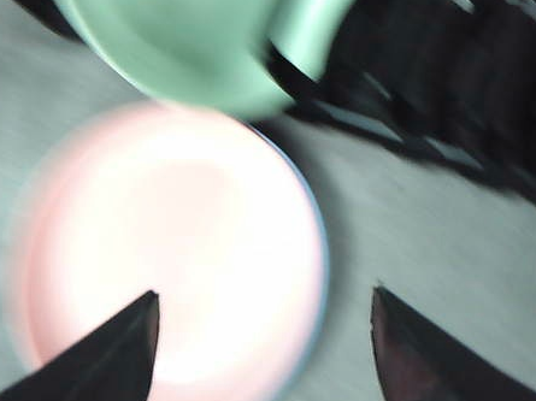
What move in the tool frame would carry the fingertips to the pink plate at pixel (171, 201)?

Left by 6.4 centimeters, down by 8.1 centimeters, forward by 24.2 centimeters.

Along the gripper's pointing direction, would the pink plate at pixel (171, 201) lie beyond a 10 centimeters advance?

Yes.

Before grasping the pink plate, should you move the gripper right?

No.

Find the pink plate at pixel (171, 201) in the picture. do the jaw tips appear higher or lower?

Lower.

